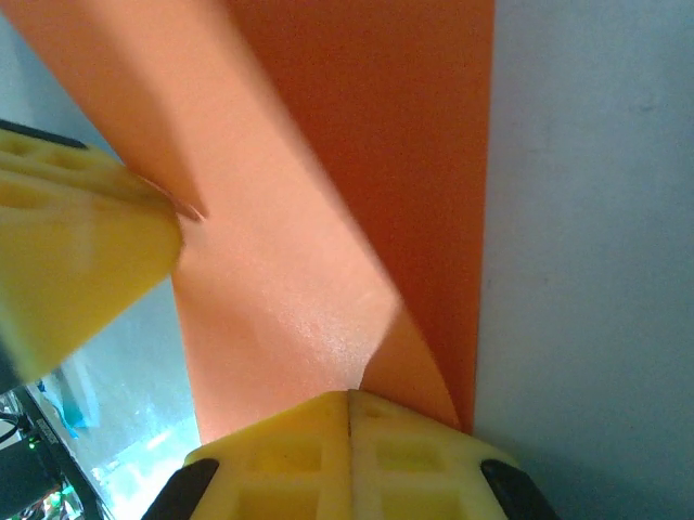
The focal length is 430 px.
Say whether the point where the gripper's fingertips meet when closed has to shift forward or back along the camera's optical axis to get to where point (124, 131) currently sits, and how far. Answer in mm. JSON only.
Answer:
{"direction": "forward", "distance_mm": 32}

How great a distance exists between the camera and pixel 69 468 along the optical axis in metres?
0.40

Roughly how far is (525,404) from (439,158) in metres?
0.04

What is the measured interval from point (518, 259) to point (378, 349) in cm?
3.4

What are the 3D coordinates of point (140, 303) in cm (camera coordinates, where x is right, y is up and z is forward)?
(-7.9, -1.7, 16.4)

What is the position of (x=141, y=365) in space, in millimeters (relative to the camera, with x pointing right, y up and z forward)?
(-88, -46, 183)

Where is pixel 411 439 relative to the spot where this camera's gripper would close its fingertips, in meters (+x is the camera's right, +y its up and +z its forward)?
(0.010, 0.004, -0.023)

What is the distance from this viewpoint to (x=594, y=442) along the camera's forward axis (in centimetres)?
6.0

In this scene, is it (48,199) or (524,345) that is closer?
(524,345)

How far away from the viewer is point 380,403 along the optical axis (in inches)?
3.26

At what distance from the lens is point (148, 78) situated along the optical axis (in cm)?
10.8

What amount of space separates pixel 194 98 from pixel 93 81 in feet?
0.18

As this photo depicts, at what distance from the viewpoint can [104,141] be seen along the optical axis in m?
0.14

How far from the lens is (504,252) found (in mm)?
61

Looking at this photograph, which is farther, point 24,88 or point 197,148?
point 24,88

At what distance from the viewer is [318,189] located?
0.08 metres

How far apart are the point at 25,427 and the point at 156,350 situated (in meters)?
0.42

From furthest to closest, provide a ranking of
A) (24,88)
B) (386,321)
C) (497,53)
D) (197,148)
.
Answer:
(24,88) > (197,148) > (386,321) > (497,53)

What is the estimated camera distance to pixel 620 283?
0.05 meters

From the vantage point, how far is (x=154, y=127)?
0.11 metres

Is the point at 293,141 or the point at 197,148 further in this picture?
the point at 197,148

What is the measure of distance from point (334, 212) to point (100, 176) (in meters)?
0.06

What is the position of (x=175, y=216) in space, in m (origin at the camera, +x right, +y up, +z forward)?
(-0.042, 0.011, 0.104)

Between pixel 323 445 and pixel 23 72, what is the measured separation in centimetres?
20.0

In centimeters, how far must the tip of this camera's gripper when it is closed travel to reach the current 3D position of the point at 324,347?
1.5

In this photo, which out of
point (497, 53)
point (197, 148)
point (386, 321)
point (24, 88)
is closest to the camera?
point (497, 53)

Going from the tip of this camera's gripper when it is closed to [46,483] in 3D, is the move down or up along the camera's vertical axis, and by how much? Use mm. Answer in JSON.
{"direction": "down", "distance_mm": 184}
